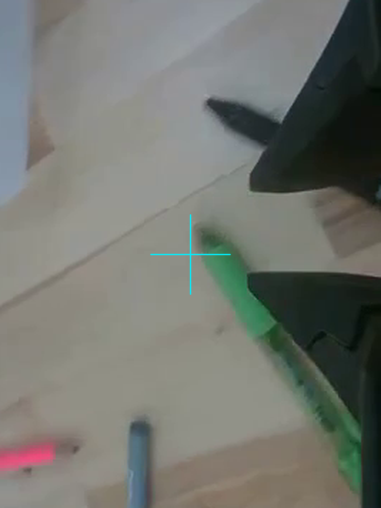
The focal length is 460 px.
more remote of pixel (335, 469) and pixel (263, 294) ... Pixel (335, 469)
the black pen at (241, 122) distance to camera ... 6.2 in
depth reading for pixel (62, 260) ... 7.7 in
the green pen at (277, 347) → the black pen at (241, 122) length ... 3.1 in
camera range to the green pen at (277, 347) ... 6.5 in
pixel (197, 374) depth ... 7.1 in
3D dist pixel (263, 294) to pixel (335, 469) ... 4.2 in
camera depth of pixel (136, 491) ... 7.6 in
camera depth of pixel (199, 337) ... 7.0 in
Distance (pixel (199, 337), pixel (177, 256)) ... 1.3 in
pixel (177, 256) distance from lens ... 6.9 in
